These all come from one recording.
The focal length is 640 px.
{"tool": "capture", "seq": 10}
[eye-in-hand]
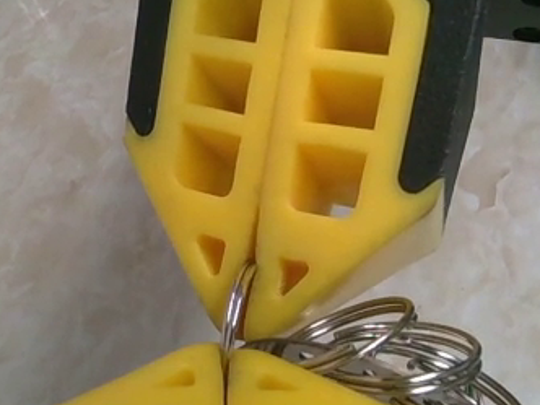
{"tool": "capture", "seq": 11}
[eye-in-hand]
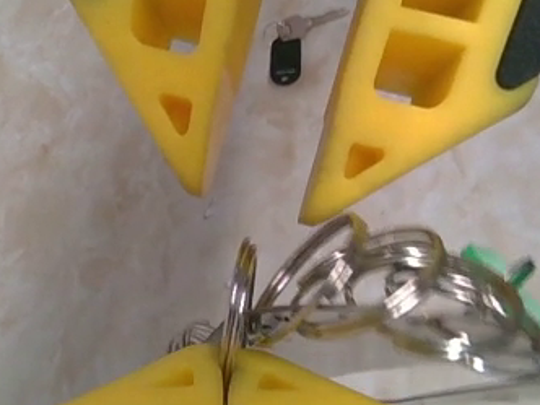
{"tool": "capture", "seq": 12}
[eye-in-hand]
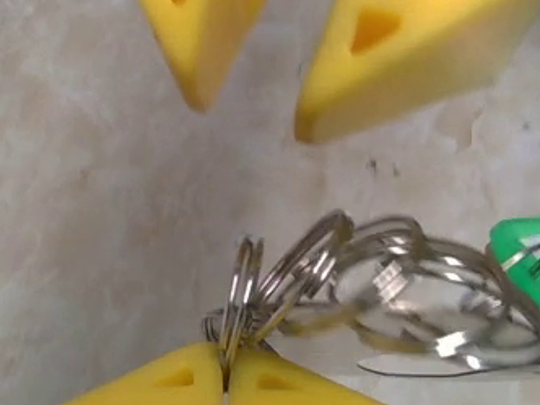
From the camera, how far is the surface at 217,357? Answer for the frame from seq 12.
0.089 meters
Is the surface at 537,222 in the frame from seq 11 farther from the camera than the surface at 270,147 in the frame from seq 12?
no
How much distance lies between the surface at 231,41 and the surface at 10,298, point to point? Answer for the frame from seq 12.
0.425 meters
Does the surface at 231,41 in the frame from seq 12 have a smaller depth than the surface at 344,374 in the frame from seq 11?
yes
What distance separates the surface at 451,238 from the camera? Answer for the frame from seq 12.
0.399 meters
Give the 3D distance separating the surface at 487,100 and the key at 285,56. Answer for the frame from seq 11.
0.372 meters
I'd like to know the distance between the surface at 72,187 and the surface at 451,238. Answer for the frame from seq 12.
0.288 meters
